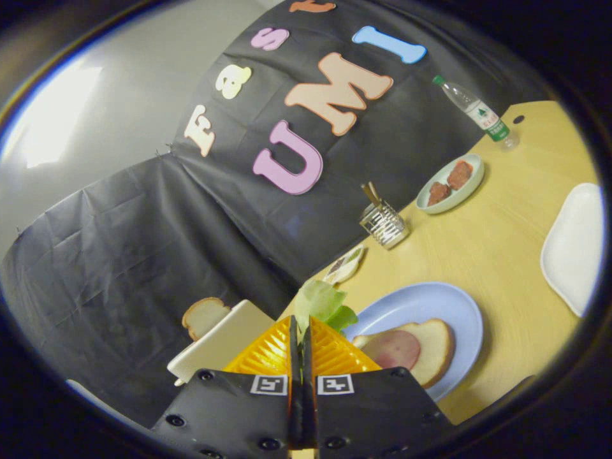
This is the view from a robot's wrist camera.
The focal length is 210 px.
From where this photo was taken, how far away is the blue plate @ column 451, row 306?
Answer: 155 mm
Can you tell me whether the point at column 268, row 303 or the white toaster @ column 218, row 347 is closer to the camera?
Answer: the white toaster @ column 218, row 347
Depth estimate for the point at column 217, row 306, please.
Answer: 314 mm
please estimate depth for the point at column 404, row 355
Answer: 132 mm
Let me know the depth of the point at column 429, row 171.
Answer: 638 mm
